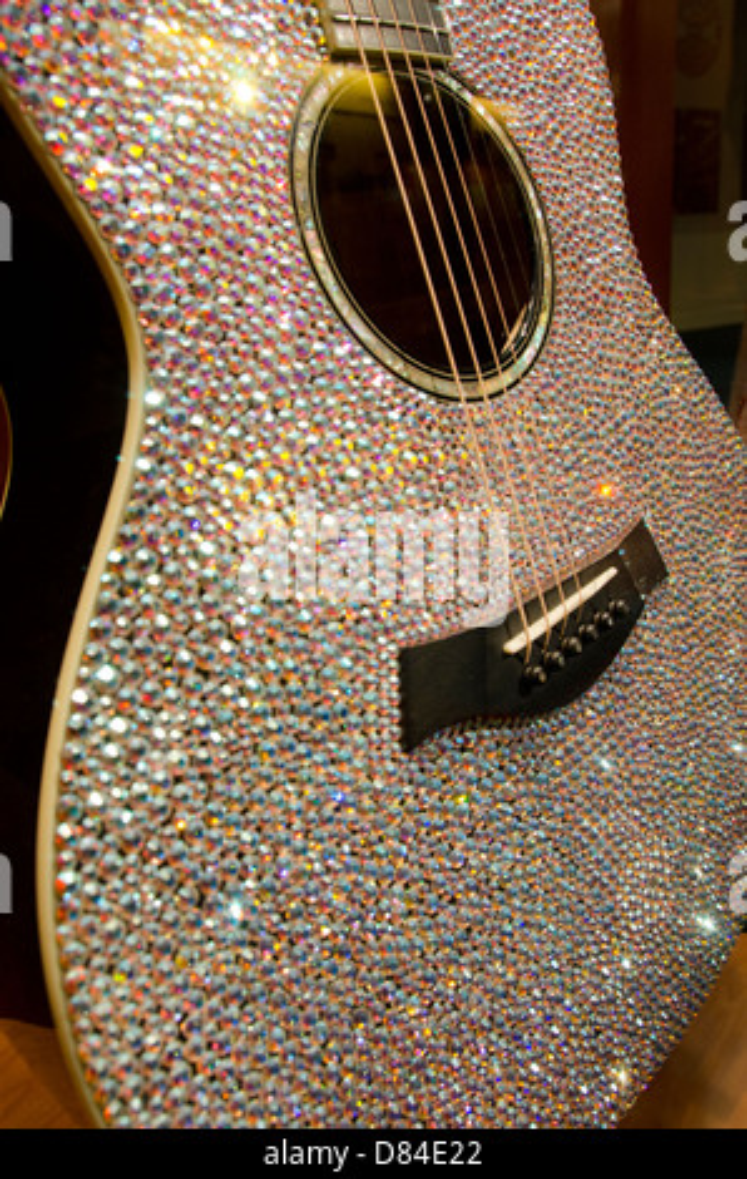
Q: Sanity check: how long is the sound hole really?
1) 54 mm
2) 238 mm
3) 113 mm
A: 3
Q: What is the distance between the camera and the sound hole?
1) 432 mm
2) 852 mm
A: 1
